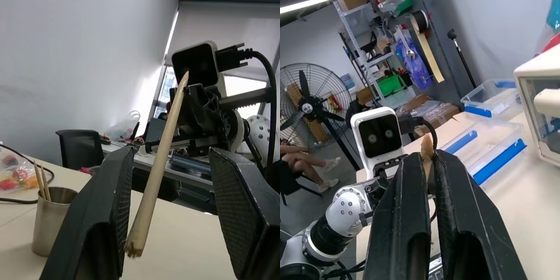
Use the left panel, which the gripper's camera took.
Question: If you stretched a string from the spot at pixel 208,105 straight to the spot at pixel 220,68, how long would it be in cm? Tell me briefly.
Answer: Roughly 5.7 cm.

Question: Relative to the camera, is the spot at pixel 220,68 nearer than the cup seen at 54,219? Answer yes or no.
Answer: Yes

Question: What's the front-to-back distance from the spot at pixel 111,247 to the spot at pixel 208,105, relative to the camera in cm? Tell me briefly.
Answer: 13.2 cm behind.

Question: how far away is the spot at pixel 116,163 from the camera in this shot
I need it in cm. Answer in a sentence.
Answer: It's 7.9 cm away.

